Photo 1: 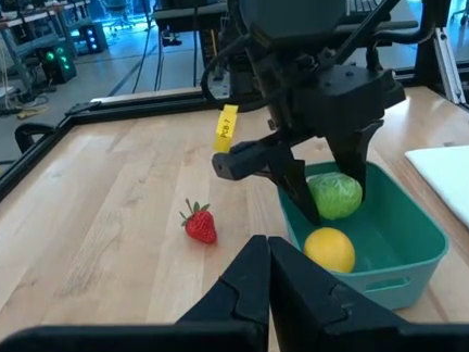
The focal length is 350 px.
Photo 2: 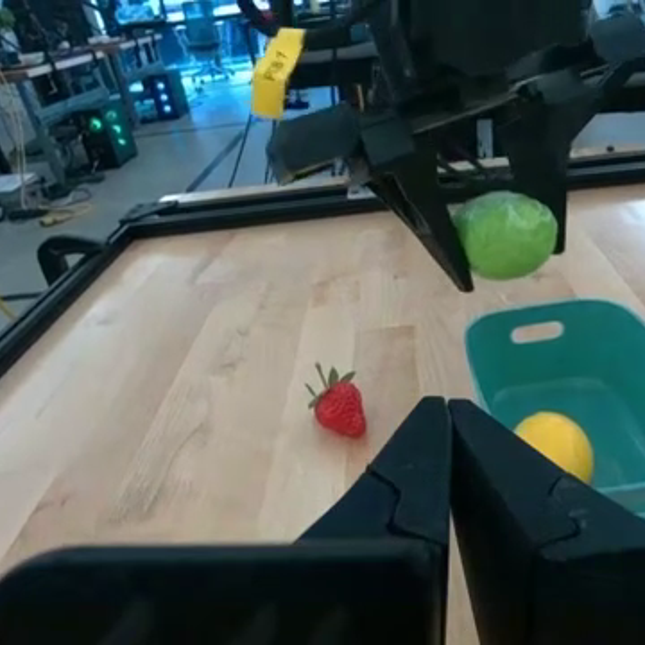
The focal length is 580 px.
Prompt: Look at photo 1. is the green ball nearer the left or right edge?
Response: Right.

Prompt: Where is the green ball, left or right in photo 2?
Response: Right.

